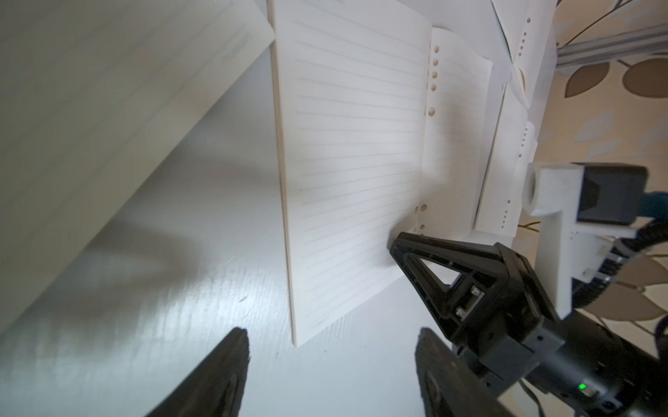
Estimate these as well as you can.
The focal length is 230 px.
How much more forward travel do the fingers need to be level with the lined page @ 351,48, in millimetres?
I'd say 109 mm.
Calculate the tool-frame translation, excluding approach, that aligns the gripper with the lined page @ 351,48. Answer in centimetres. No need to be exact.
Go 1 cm right and 11 cm up.
